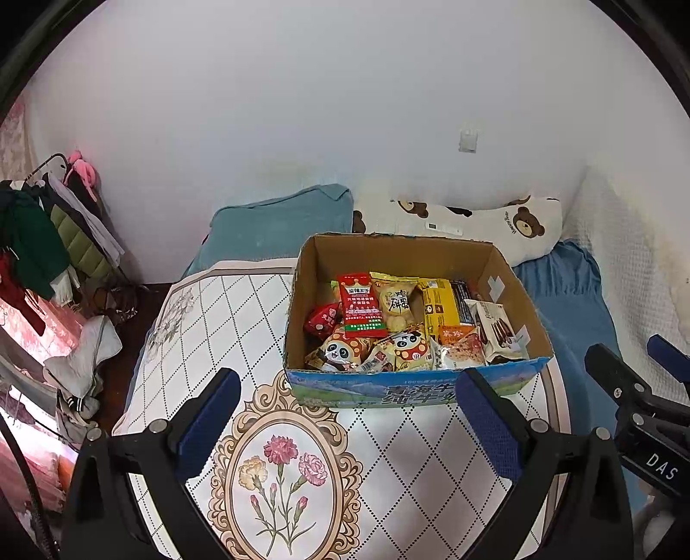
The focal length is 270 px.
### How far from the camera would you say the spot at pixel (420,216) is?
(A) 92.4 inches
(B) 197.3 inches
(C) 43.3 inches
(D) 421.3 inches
C

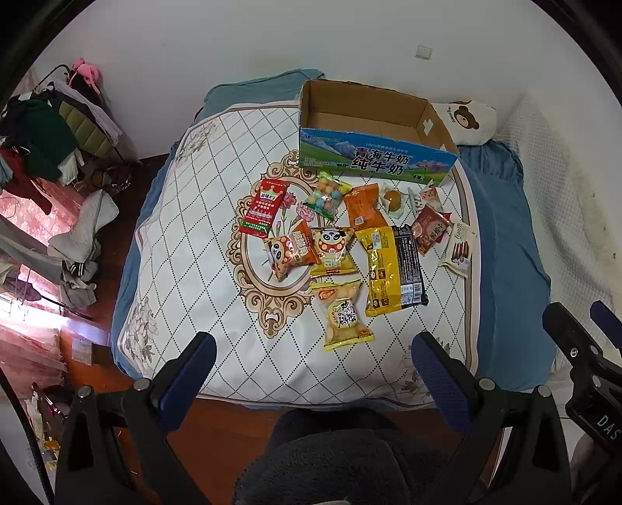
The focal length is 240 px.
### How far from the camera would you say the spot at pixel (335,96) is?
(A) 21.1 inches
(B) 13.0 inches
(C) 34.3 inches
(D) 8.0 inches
A

